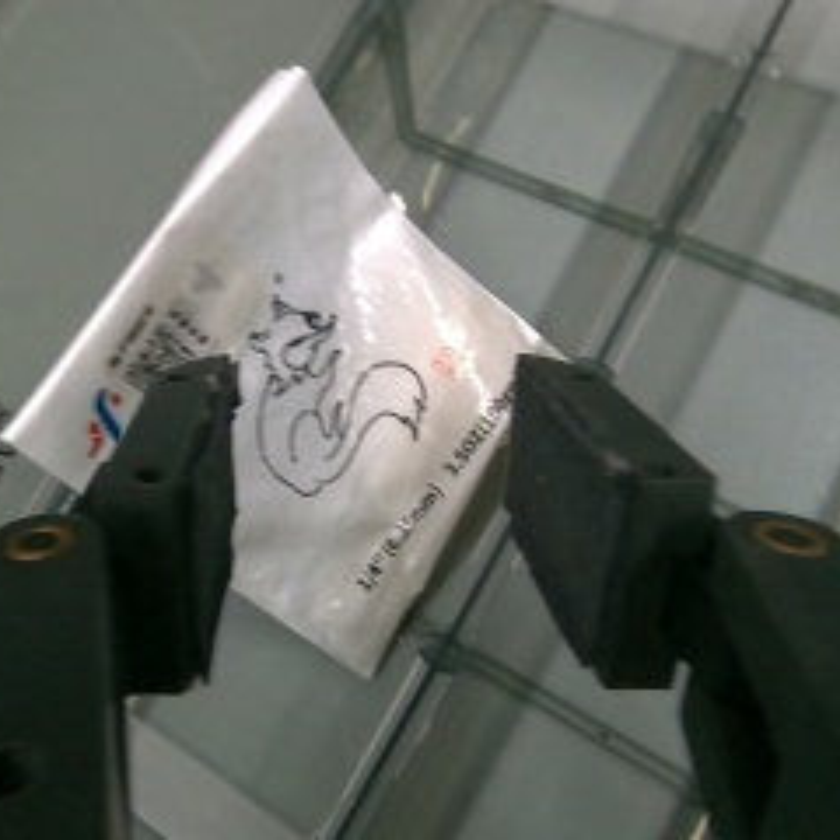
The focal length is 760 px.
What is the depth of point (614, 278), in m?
0.16
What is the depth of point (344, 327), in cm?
14.2
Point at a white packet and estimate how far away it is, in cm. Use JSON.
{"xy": [285, 274], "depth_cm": 13.6}
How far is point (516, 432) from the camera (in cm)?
11.0
